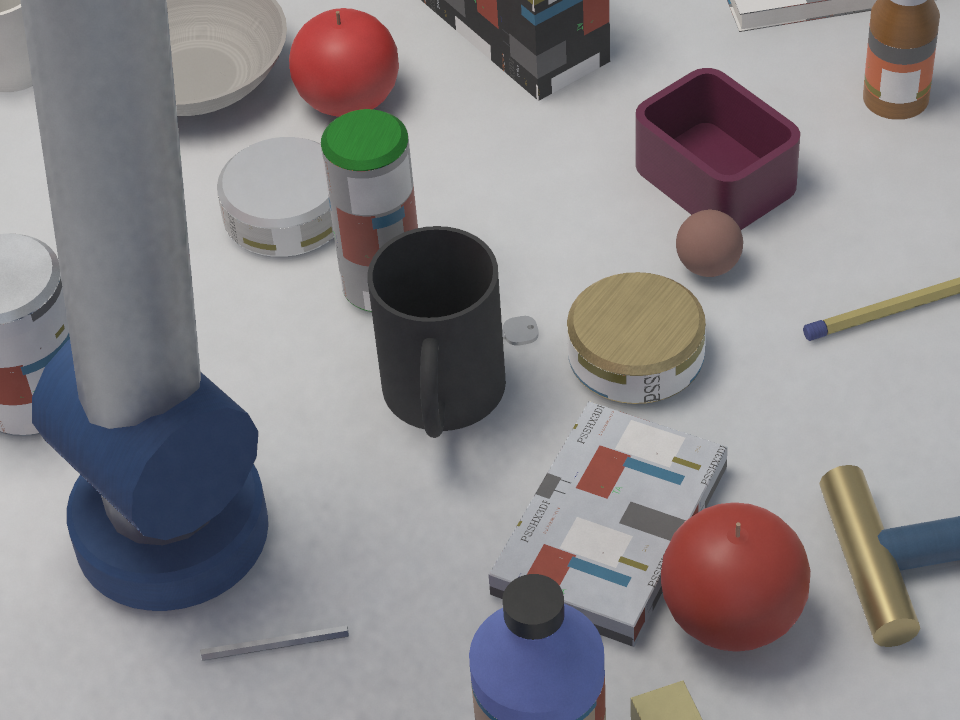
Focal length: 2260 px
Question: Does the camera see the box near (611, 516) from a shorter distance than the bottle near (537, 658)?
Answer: nope

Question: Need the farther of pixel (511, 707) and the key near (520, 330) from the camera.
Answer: key near (520, 330)

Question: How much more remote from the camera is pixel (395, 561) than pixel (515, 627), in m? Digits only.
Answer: 0.22

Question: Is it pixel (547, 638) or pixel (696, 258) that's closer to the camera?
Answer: pixel (547, 638)

